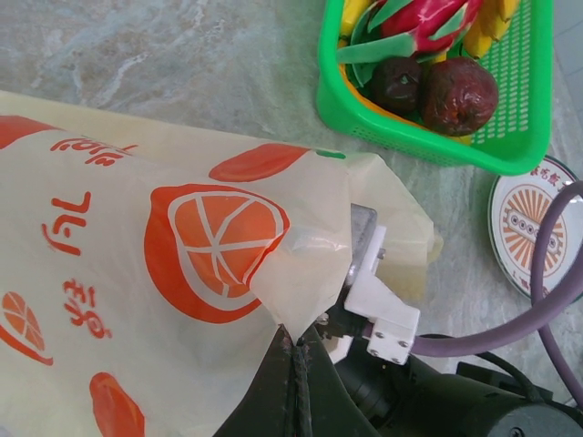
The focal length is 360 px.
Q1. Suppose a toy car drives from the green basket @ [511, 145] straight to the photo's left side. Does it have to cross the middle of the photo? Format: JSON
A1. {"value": "yes"}

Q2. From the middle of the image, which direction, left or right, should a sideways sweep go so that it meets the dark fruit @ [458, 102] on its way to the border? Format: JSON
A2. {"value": "right"}

